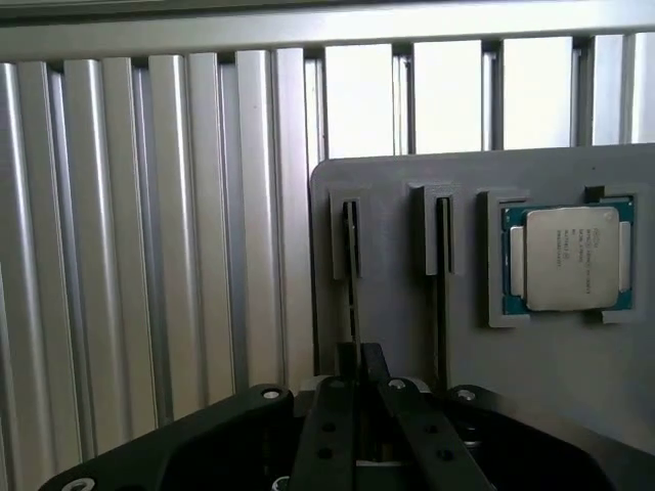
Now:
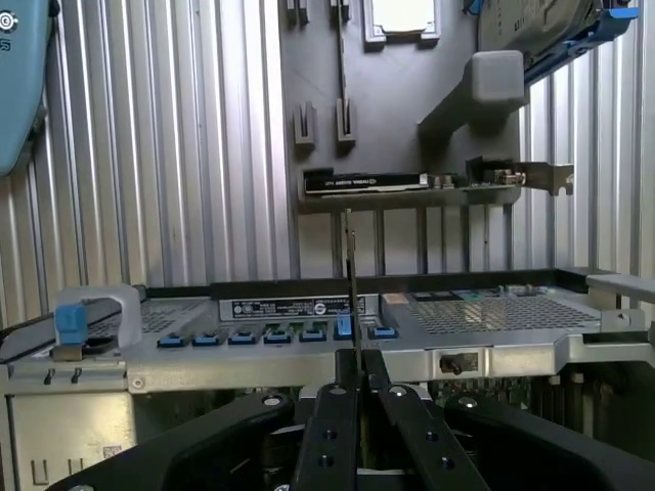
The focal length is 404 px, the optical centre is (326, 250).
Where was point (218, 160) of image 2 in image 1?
out of view
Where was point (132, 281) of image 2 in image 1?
out of view
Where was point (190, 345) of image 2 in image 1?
out of view
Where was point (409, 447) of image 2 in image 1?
on the gripper
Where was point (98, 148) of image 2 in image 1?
out of view
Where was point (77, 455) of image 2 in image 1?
out of view
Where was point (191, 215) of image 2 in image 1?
out of view
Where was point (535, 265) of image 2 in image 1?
out of view
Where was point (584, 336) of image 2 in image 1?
out of view
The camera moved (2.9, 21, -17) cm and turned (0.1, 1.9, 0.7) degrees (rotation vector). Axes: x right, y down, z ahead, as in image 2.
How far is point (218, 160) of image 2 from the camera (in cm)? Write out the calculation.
Same point in image 1: out of view, so can't triangulate
Depth ≈ 36.9 cm
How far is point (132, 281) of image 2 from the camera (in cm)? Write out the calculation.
Same point in image 1: out of view, so can't triangulate
Depth ≈ 37.6 cm
